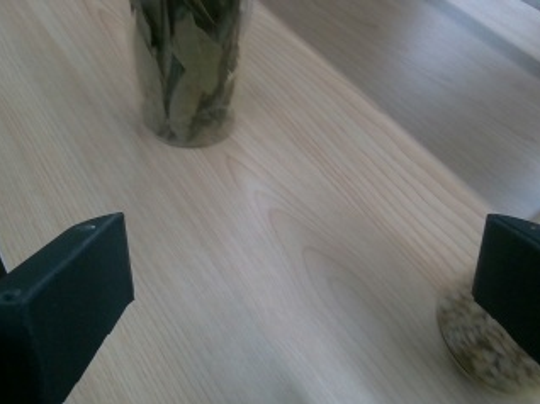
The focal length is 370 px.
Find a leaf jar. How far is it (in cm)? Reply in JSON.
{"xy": [187, 70], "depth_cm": 20.4}
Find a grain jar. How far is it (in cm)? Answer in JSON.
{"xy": [479, 340], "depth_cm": 16.5}
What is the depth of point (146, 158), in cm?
22.9
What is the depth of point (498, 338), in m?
0.157
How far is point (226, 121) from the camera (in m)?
0.240
